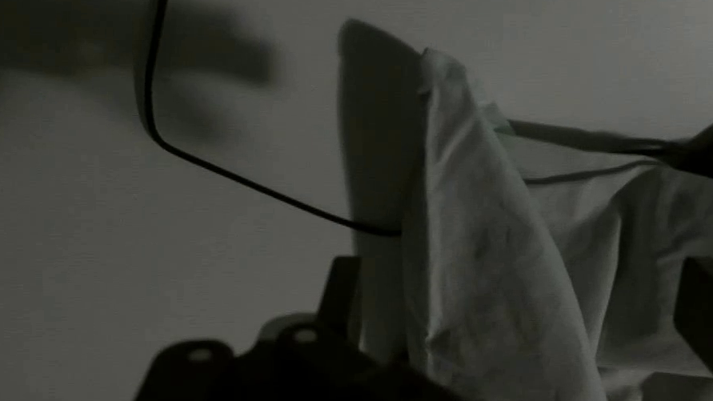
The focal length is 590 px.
(1) which one is more distant the spot at <138, 253> or the spot at <600, 10>
Solution: the spot at <138, 253>
(2) Depth reading at the spot at <207, 134>?
Solution: 337 millimetres
(3) depth of the spot at <138, 355>
Solution: 424 millimetres
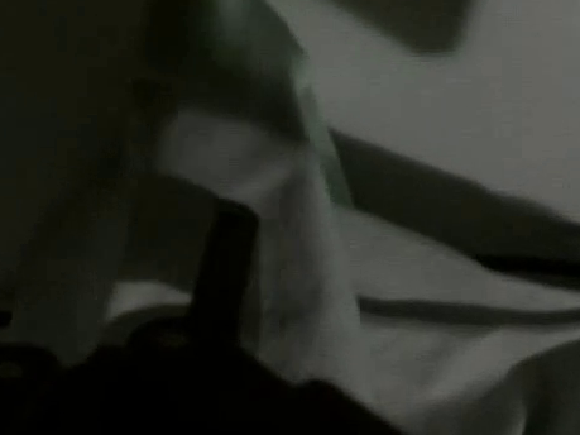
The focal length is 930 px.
(4) which one is more distant the spot at <576, 348> or the spot at <233, 232>
Solution: the spot at <576, 348>
(5) Depth reading at the spot at <123, 87>?
Solution: 193 millimetres
(6) depth of the spot at <316, 82>
Solution: 195 millimetres
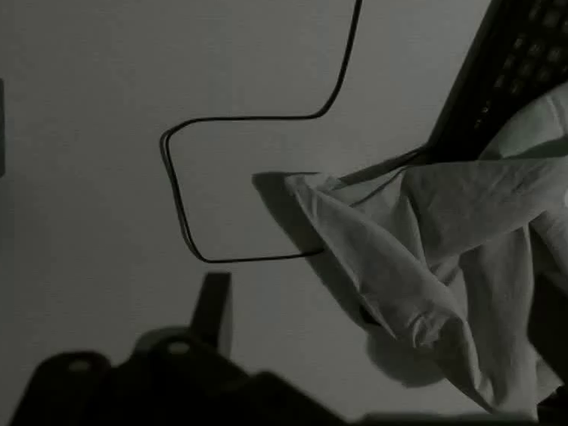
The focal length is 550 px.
(7) which one is more distant the spot at <108, 125> or the spot at <301, 300>
Solution: the spot at <301, 300>
(8) Depth reading at the spot at <388, 179>?
Solution: 580 millimetres
(9) depth of the spot at <172, 119>
Solution: 589 millimetres
